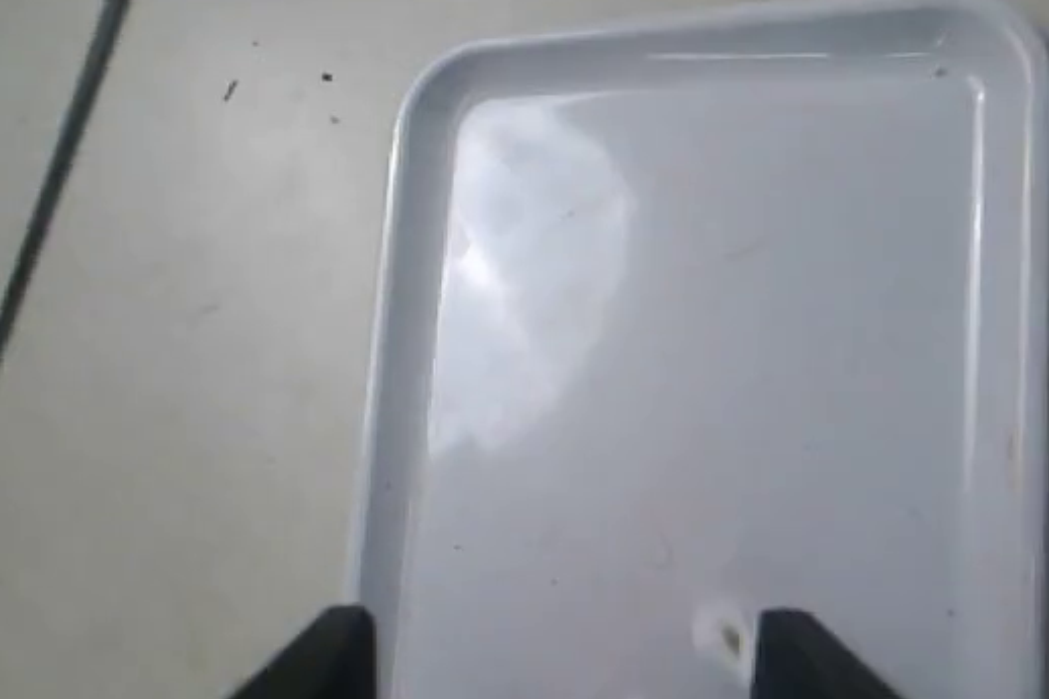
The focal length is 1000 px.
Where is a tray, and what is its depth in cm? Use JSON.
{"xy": [711, 343], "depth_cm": 29.0}
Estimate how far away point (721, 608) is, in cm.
27.8
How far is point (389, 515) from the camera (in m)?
0.320
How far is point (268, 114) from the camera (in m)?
0.368
